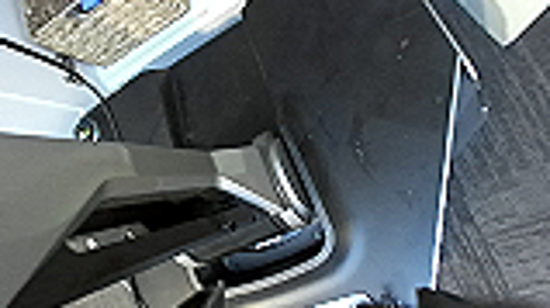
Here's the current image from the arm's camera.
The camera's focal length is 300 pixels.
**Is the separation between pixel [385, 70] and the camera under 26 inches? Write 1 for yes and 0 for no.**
1

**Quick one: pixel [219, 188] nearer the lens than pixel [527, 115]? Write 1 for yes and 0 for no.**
1

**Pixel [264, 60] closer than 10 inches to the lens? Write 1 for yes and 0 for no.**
0

